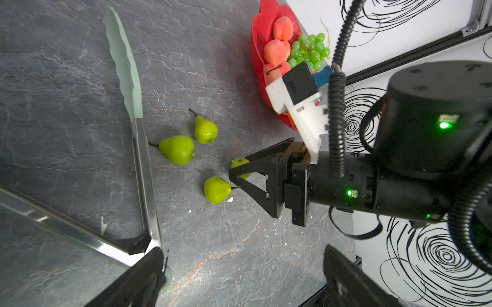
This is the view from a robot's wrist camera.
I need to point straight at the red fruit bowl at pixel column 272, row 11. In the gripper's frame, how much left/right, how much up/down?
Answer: Shift 0.056 m right and 0.171 m up.
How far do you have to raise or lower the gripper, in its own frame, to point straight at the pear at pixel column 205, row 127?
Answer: Shift 0.022 m up.
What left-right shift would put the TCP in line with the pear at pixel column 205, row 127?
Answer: Should be 0.046 m left.
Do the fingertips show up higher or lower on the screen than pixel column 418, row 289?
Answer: In the photo, the fingertips appear higher than pixel column 418, row 289.
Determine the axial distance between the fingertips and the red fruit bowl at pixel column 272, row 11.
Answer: 0.353 m more.
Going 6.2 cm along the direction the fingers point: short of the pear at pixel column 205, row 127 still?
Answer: yes
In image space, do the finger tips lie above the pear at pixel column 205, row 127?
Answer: No.
